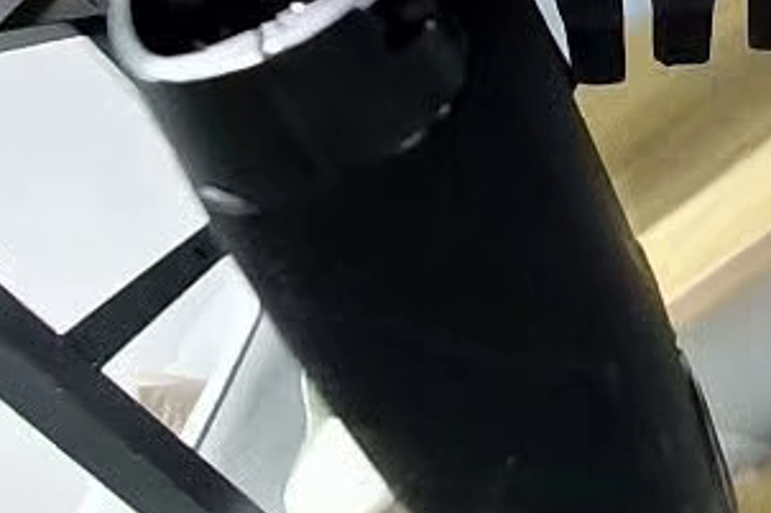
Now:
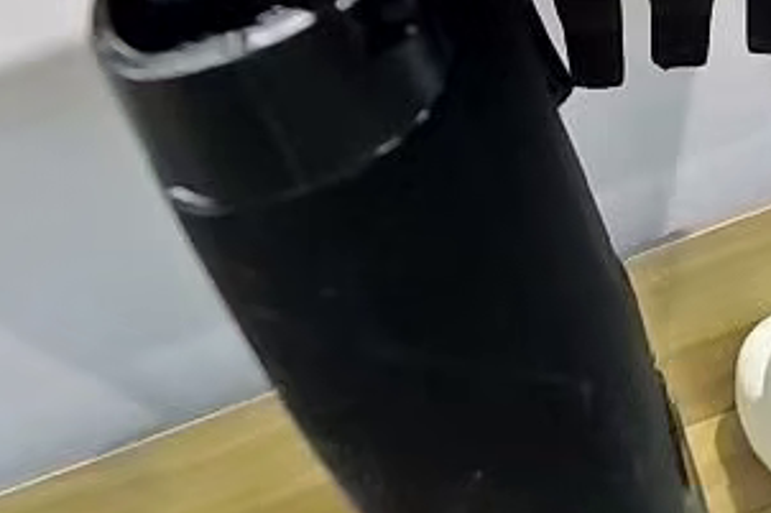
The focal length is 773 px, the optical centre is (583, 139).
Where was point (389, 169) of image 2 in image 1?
on the gripper
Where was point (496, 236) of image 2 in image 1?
on the gripper
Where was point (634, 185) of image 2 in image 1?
out of view
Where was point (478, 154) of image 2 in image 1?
on the gripper
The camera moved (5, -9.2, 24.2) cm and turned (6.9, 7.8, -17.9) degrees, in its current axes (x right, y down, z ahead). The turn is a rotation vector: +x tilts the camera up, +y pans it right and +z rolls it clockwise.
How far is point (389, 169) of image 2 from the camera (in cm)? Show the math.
Match in image 1: it moves with the camera, so can't triangulate
Depth ≈ 5.3 cm
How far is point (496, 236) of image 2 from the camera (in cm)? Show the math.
Match in image 1: it moves with the camera, so can't triangulate
Depth ≈ 5.8 cm
